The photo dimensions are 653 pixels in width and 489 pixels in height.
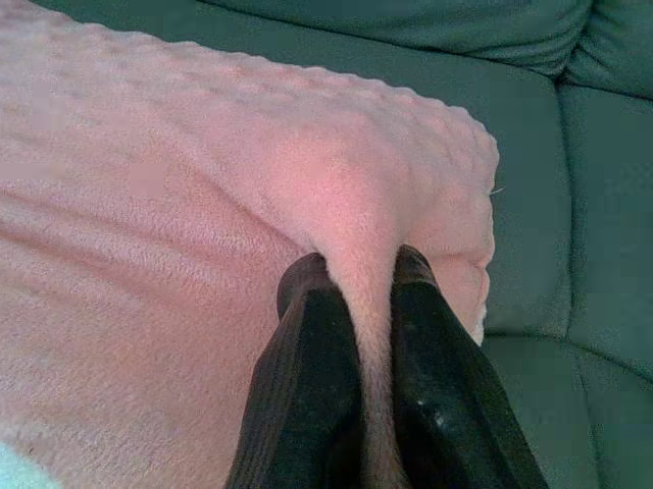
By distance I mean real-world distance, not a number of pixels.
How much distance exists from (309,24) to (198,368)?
35.6cm

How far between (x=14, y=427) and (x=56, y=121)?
99mm

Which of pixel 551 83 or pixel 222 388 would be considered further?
pixel 551 83

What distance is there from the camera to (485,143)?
0.189 meters

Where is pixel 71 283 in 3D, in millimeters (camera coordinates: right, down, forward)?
(-60, 10, 95)

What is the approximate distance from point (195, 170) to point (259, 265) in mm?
37

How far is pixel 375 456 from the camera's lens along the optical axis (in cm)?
6.1

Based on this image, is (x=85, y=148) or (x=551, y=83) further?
(x=551, y=83)

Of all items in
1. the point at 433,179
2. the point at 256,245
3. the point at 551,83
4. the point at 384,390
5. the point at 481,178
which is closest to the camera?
the point at 384,390

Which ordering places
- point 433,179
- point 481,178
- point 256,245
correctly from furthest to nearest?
point 481,178 > point 433,179 > point 256,245

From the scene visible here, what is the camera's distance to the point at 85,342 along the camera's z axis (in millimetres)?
84

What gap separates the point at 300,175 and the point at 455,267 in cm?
5.5

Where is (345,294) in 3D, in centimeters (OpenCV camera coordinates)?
(0.3, 0.9, 6.8)

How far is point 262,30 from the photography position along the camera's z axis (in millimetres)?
356

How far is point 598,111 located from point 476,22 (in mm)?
123

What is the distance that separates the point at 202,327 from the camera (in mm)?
92

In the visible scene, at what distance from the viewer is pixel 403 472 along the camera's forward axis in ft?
0.198

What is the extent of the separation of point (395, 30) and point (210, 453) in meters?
0.367

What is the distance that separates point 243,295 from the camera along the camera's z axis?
0.097 m

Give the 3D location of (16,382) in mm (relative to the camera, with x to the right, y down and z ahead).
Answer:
(-59, 27, 77)

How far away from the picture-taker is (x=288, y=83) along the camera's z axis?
0.153 metres

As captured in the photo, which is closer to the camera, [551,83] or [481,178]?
[481,178]

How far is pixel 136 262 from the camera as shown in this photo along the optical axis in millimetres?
101
